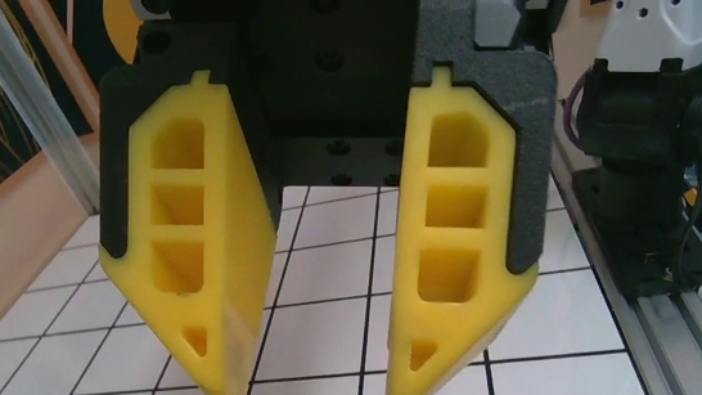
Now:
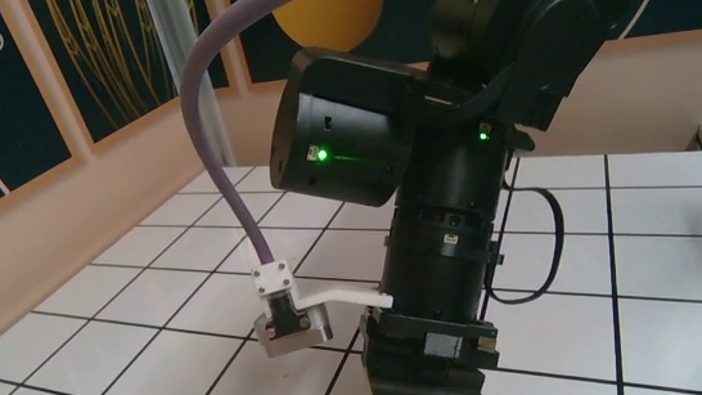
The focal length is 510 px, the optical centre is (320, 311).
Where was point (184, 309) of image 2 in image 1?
[88, 372]
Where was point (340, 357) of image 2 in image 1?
[246, 388]
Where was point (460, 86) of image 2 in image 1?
moved
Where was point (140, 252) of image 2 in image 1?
[33, 320]
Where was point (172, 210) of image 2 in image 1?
[59, 269]
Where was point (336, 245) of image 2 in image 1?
hidden
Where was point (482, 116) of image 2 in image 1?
moved
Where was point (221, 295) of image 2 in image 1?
[123, 350]
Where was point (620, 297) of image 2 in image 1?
hidden
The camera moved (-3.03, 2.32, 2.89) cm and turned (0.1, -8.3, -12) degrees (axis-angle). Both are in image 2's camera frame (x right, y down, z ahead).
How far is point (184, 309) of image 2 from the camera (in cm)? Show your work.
In image 1: (88, 372)
Lens distortion: small
With the camera's turn undone = (88, 372) rotated by (-0.1, 8.3, 12) degrees = (165, 330)
Shift in y = 330 - 309 = 21 px
Pixels from centre = 330 - 311 = 19 px
Depth = (focal length * move down - pixels from centre * move ahead) / shift = (510 * 2.32 - 19 * 2.89) / 21 = (1183.2 - 54.91) / 21 = 1128.29 / 21 = 53.7 cm
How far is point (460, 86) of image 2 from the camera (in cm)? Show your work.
In image 1: it moved, so can't triangulate
Depth: about 23.9 cm
